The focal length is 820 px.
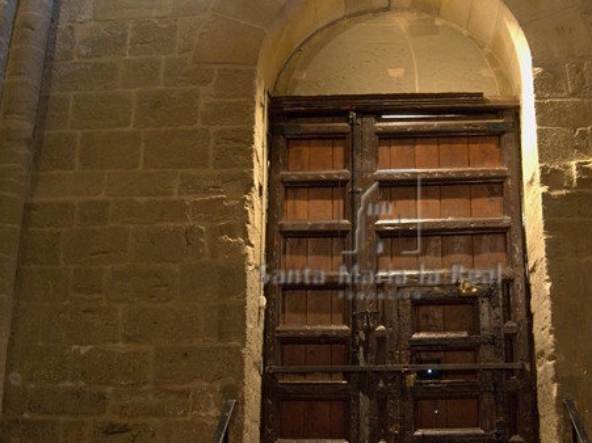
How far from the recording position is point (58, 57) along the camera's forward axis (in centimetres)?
529

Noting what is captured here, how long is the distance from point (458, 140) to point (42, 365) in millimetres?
2932

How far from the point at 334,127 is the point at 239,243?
127cm

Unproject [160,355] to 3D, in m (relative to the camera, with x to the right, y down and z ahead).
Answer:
(-0.73, 0.74, 4.54)

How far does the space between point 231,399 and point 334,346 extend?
0.91 meters

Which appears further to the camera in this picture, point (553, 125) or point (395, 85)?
point (395, 85)

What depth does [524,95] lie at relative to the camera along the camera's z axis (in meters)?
5.13

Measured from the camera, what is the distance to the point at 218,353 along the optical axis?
177 inches

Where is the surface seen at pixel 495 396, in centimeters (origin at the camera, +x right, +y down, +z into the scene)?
(120, 105, 480)

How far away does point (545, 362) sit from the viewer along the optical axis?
14.6ft

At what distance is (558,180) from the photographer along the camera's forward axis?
15.0ft

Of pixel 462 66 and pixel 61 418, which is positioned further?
pixel 462 66

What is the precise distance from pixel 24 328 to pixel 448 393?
8.10 ft

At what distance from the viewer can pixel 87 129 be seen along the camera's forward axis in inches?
200

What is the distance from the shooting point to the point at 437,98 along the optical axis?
5.50m

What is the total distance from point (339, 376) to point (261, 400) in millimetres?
488

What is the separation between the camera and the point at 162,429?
14.5 ft

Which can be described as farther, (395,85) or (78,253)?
(395,85)

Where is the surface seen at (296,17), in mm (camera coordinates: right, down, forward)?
(5, -1354, 5484)

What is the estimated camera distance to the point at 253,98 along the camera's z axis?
499 cm

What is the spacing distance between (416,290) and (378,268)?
0.29 m
